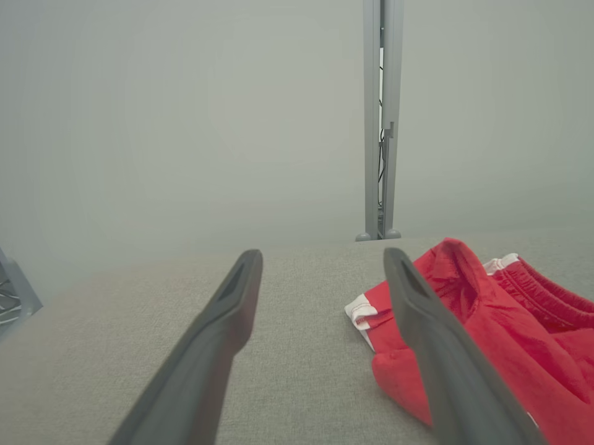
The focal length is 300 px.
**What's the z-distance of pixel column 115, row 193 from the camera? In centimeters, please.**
74.2 centimeters.

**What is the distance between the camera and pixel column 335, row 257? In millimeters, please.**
417 millimeters.

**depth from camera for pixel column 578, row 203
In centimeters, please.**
66.2 centimeters.

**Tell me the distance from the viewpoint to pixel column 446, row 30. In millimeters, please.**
558 millimeters.

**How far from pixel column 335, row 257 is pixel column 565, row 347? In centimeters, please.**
26.8 centimeters.

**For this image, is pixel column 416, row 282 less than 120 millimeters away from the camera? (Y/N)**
Y.

